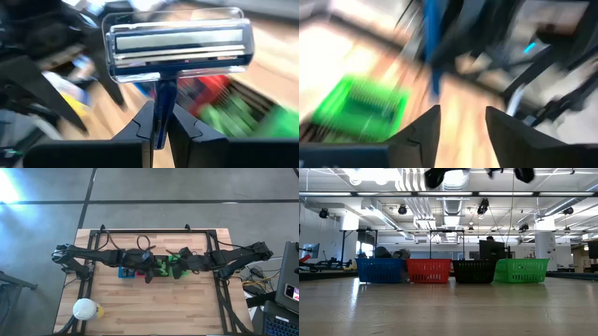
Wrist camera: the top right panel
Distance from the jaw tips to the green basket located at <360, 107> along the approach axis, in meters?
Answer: Approximately 0.241 m.
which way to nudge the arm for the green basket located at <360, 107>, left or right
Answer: The answer is left.
